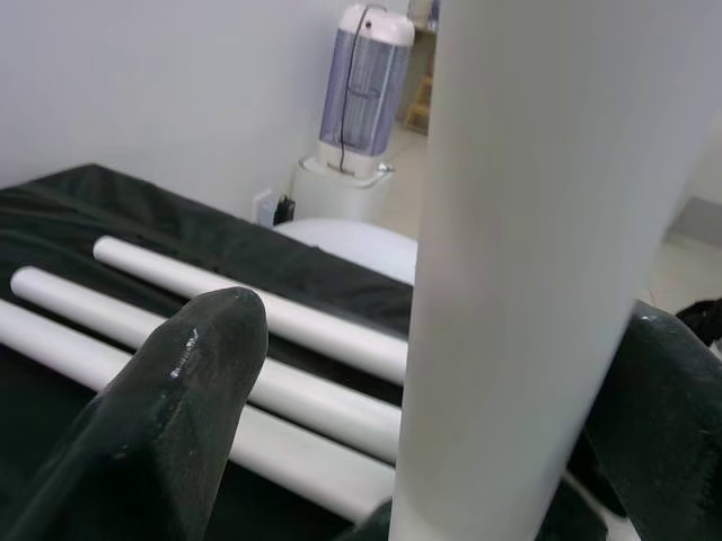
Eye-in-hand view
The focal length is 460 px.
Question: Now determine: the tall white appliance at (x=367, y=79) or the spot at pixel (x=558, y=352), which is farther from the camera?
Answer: tall white appliance at (x=367, y=79)

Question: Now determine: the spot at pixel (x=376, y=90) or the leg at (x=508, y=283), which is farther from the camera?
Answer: spot at pixel (x=376, y=90)

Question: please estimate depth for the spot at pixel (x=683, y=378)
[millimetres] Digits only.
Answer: 66

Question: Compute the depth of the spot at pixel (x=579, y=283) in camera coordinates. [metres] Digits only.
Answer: 0.060

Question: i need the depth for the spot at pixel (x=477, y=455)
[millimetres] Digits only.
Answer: 75

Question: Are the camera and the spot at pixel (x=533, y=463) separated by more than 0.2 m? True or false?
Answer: False.

